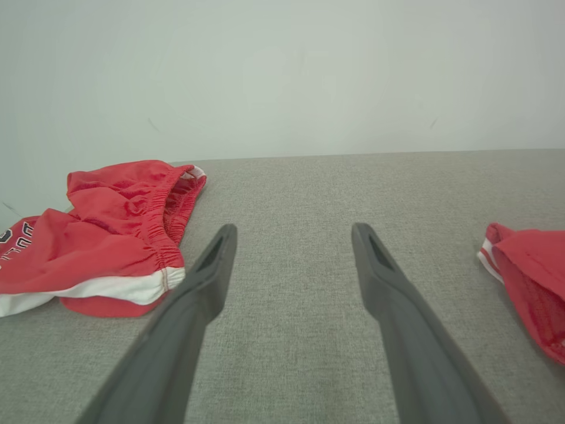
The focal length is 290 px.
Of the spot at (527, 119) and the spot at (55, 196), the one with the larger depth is the spot at (55, 196).
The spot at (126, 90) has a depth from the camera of 58.7 cm.
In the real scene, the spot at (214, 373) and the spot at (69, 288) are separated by 11.9 cm, point to point.
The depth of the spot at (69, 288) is 20.0 cm.
